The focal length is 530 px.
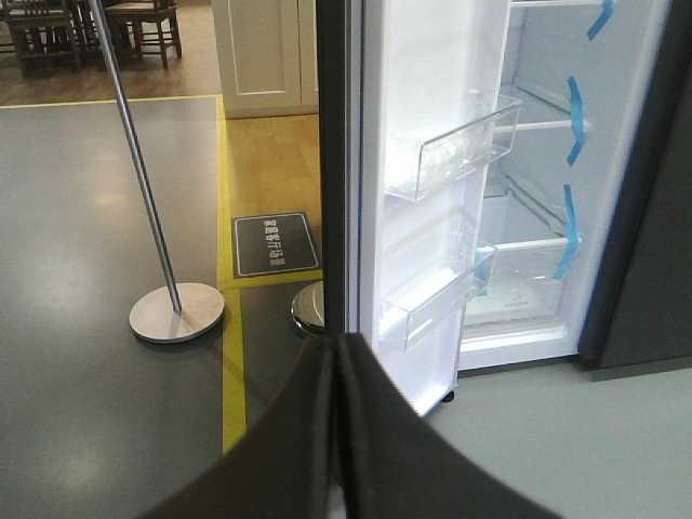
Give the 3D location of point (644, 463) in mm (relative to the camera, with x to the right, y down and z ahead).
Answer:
(653, 473, 1124)

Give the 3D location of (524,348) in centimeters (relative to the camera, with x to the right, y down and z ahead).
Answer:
(48.2, 27.9, 134.9)

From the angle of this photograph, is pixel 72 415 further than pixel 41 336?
No

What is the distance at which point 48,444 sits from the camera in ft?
3.956

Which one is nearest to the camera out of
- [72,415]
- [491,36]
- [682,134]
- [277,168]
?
[491,36]

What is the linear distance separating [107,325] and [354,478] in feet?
5.410

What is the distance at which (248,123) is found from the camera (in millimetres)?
3227

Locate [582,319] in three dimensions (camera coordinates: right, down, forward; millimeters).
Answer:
(617, 203, 1331)

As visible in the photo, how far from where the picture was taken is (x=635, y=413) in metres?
1.239

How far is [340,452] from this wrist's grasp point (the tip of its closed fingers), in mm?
17

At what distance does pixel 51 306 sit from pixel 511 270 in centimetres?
136.1

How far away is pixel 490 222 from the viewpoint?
1.455m

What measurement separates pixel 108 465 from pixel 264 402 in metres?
0.356

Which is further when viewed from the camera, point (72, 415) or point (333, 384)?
point (72, 415)

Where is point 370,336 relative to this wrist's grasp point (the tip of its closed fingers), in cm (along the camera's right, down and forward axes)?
(6.0, 13.0, 73.8)

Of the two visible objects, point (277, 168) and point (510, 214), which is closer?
point (510, 214)

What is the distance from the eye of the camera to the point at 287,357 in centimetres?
142.9

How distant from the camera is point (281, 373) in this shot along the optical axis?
1.380 m

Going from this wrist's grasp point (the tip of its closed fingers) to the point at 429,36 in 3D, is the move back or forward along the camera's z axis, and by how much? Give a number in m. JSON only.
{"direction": "forward", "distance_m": 0.612}

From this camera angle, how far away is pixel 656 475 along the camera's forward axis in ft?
3.601

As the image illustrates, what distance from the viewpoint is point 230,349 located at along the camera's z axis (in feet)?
4.798

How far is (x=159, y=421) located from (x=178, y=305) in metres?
0.389

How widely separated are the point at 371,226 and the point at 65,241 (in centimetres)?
164.4

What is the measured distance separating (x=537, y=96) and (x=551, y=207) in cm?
28.0

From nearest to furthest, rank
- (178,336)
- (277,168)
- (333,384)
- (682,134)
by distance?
1. (333,384)
2. (682,134)
3. (178,336)
4. (277,168)

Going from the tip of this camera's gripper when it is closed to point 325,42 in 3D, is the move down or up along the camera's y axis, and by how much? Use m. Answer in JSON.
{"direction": "up", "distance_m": 0.272}

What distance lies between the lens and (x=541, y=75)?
1336 millimetres
